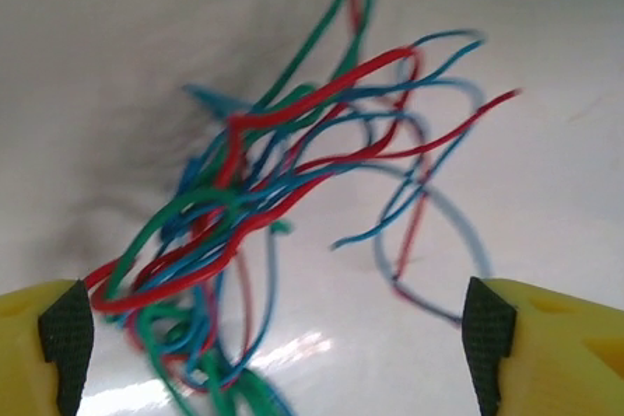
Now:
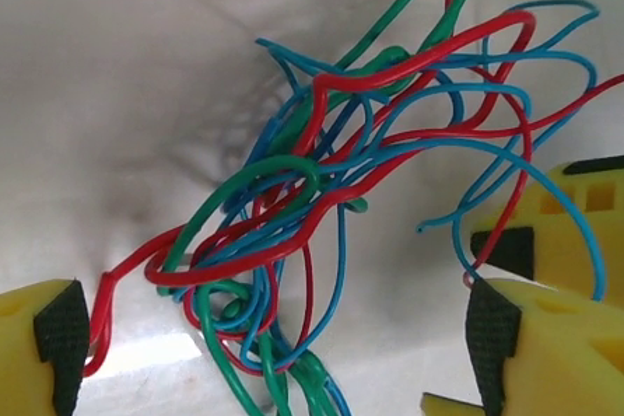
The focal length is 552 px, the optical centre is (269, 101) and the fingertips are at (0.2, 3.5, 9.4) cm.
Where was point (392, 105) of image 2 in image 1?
[306, 136]
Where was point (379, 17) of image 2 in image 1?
[294, 56]
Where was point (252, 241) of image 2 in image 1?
[184, 265]
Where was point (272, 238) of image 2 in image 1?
[201, 262]
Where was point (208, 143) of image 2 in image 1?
[145, 180]
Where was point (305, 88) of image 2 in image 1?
[227, 127]
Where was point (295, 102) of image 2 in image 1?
[218, 140]
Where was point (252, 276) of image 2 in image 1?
[191, 303]
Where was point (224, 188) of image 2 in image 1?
[154, 221]
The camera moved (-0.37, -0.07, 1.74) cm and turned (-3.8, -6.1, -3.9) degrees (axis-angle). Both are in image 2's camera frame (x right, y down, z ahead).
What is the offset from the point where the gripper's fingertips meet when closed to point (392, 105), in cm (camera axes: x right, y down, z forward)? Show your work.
In image 1: (306, 136)
Lens distortion: small
With the camera's turn undone = (306, 136) rotated by (3.8, 6.1, 3.9) degrees = (364, 104)
Parallax in x = 364 - 392 = -28 px
Pixels from centre = 364 - 269 = 95 px
Depth = (focal length * move right - pixels from centre * move ahead) / parallax = (552 * (-0.37) - 95 * 1.74) / (-28) = (-204.24 - 165.3) / (-28) = -369.54 / (-28) = 13.2 cm
Right of the camera = (x - centre x) * depth / focal length = (392 - 269) * 13.2 / 552 = 2.9 cm
Down from the camera = (y - centre y) * depth / focal length = (105 - 101) * 13.2 / 552 = 0.1 cm
From the fingertips = (right, down, depth) - fingertips = (2.9, 0.1, 13.2) - (0.2, 3.5, 9.4) = (2.7, -3.4, 3.8) cm
Between the fingers? no
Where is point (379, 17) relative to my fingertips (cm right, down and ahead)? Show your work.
In image 1: (294, 56)
Lens distortion: small
With the camera's turn undone = (294, 56) rotated by (3.8, 6.1, 3.9) degrees = (358, 22)
Parallax in x = 358 - 379 = -21 px
Pixels from centre = 358 - 269 = 89 px
Depth = (focal length * move right - pixels from centre * move ahead) / parallax = (552 * (-0.37) - 89 * 1.74) / (-21) = (-204.24 - 154.86) / (-21) = -359.1 / (-21) = 17.1 cm
Right of the camera = (x - centre x) * depth / focal length = (379 - 269) * 17.1 / 552 = 3.4 cm
Down from the camera = (y - centre y) * depth / focal length = (17 - 101) * 17.1 / 552 = -2.6 cm
From the fingertips = (right, down, depth) - fingertips = (3.4, -2.6, 17.1) - (0.2, 3.5, 9.4) = (3.2, -6.1, 7.7) cm
Between the fingers? no
